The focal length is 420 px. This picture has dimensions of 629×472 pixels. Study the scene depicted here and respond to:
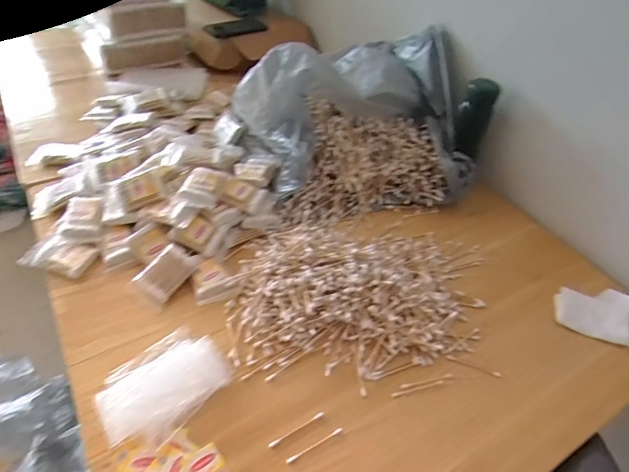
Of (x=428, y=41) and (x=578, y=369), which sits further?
(x=428, y=41)

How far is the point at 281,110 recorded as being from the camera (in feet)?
2.302

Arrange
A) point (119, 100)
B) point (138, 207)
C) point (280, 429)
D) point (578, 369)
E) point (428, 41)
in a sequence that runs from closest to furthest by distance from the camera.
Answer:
point (280, 429) → point (578, 369) → point (138, 207) → point (428, 41) → point (119, 100)

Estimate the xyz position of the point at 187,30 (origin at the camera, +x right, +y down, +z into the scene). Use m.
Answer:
(-0.315, -0.509, 1.034)

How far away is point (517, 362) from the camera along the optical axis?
1.706 ft

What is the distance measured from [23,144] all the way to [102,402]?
0.568 meters

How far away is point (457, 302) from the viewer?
0.581m

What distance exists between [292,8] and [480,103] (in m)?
0.676

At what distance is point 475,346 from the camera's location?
1.760 feet

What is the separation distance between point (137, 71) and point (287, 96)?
493mm

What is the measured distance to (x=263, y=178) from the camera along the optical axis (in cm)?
66.6

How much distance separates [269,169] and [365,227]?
186 mm

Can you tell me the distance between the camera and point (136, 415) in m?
0.450

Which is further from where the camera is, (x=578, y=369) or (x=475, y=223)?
(x=475, y=223)

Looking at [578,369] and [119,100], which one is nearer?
[578,369]

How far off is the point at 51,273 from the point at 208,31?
0.672 metres

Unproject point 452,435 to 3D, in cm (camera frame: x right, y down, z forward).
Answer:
(15.6, 22.5, 47.0)

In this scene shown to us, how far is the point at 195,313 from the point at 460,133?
50.2cm

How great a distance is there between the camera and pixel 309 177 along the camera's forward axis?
70.9 centimetres

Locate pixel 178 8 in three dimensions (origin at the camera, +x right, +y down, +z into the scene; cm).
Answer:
(-31.6, -52.9, 96.9)

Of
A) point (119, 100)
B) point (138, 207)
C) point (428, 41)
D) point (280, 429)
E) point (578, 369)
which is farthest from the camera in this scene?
point (119, 100)

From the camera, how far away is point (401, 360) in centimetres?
52.1

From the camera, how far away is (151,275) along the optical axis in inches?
22.12
